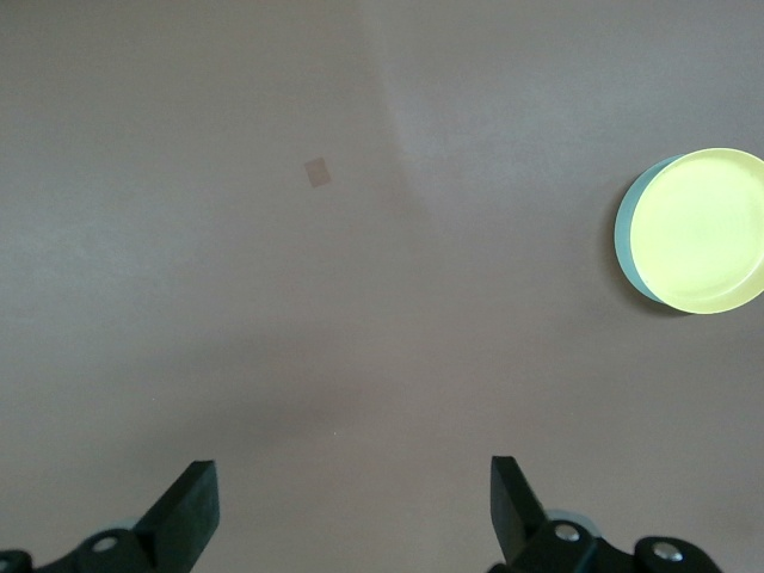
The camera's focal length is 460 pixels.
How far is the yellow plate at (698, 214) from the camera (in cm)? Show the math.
True size ≈ 18.7 cm
Edge pixels: (697, 152), (697, 313)
Size in the image = 313 - 152 = 161 px
Distance from the camera = focal length · true size / size in the image = 460 · 18.7 / 161 = 53.4 cm
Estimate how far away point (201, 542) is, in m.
0.14
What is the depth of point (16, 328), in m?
0.56
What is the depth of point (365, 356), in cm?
56.4
